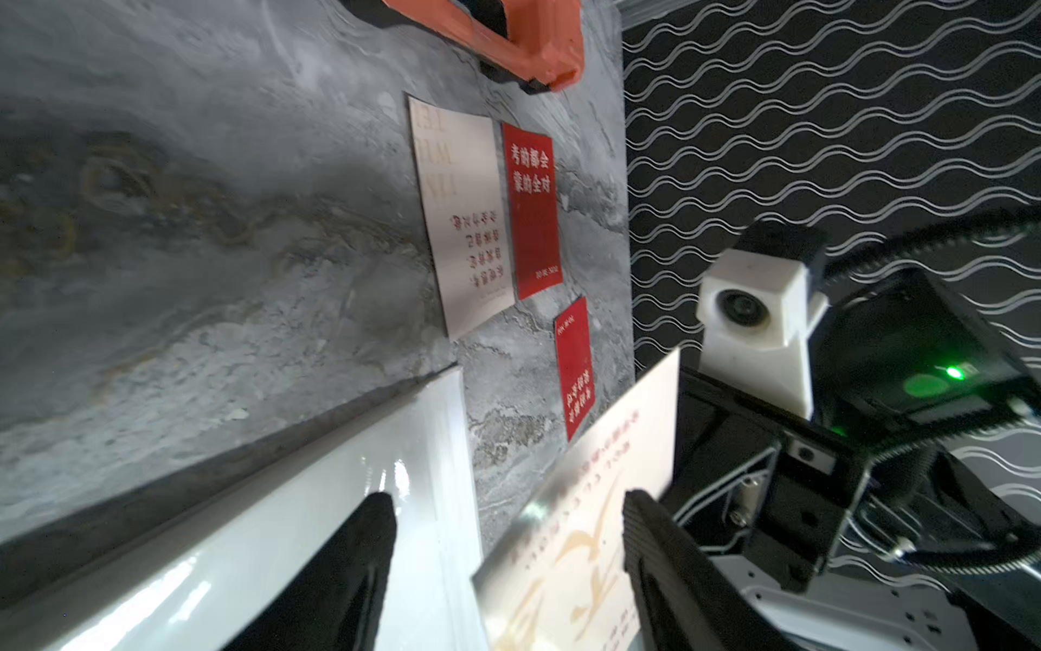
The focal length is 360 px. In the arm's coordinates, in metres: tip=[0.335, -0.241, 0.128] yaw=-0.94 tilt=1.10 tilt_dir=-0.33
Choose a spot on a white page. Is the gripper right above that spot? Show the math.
White page: pixel (453, 139)
Going straight down, the gripper lands at: (513, 514)
Gap right in the picture: about 0.102 m (as if seen from straight overhead; perspective puts the point's pixel left of the landing spot)
Gap up in the picture: about 0.171 m
Picture right, in the arm's axes = (cos(yaw), sin(yaw)) = (cos(-0.94), sin(-0.94)) = (0.590, -0.808)
Picture up, in the arm's axes = (-sin(yaw), cos(yaw)) = (0.808, 0.590)
Move = gap right * picture right + gap up * picture up = 0.102 * (0.590, -0.808) + 0.171 * (0.808, 0.590) = (0.198, 0.018) m
Goal = tip + move = (0.335, -0.241) + (0.198, 0.018) = (0.533, -0.223) m
Distance to move = sqrt(0.198^2 + 0.018^2) = 0.199 m
Lined up (within 0.02 m)? 0.199 >= 0.02, so no
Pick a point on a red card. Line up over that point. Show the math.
Red card: pixel (529, 147)
Going straight down, the gripper lands at: (513, 514)
Gap right in the picture: about 0.209 m
Gap up in the picture: about 0.209 m
Picture right, in the arm's axes = (cos(yaw), sin(yaw)) = (cos(-0.94), sin(-0.94)) = (0.590, -0.808)
Picture up, in the arm's axes = (-sin(yaw), cos(yaw)) = (0.808, 0.590)
Move = gap right * picture right + gap up * picture up = 0.209 * (0.590, -0.808) + 0.209 * (0.808, 0.590) = (0.292, -0.046) m
Goal = tip + move = (0.335, -0.241) + (0.292, -0.046) = (0.627, -0.287) m
Distance to move = sqrt(0.292^2 + (-0.046)^2) = 0.296 m
Lined up before the move (within 0.02 m)? 0.296 >= 0.02, so no
